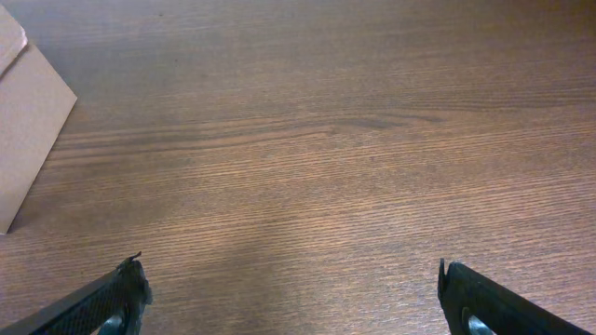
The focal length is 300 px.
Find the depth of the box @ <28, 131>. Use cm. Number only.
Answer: 22.3
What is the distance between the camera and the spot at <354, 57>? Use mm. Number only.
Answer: 316
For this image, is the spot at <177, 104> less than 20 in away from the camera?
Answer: yes
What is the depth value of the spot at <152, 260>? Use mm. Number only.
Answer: 195
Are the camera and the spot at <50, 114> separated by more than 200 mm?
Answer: yes
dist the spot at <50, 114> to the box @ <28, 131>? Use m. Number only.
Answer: 0.027
